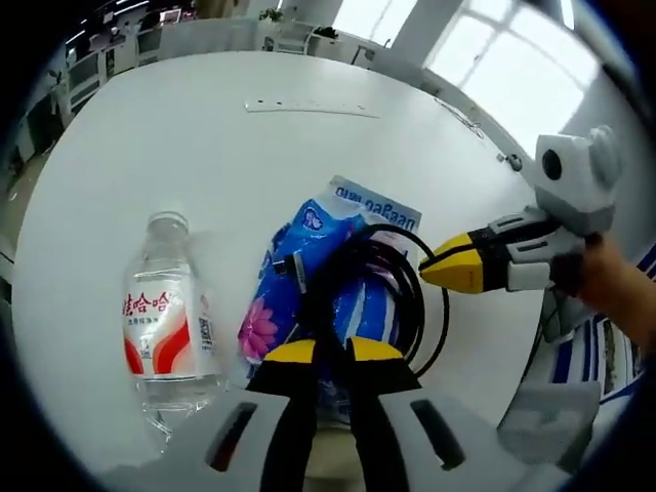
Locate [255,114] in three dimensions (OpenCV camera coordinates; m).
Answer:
(-0.120, -0.199, 0.274)

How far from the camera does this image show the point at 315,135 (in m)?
0.286

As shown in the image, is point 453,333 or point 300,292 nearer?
point 300,292

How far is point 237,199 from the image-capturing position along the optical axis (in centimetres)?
18.6

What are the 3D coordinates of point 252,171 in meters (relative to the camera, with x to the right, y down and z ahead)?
(-0.087, -0.077, 0.210)

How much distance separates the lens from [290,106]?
31.9cm

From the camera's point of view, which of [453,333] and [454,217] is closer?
[453,333]

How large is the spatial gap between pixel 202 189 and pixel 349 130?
25.7 cm

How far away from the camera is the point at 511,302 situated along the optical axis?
26.2cm

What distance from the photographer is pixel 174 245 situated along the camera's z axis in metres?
0.105

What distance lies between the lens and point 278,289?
131mm

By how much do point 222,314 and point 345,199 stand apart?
153mm

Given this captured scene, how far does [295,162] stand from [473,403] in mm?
349

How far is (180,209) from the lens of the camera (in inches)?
6.26

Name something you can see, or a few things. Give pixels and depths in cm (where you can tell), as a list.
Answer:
- round white table (154,133)
- red-and-white label (164,318): 7.3 cm
- coiled black cable (395,292)

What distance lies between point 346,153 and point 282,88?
0.804 ft

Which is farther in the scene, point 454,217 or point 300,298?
point 454,217

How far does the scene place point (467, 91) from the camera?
1.612 m
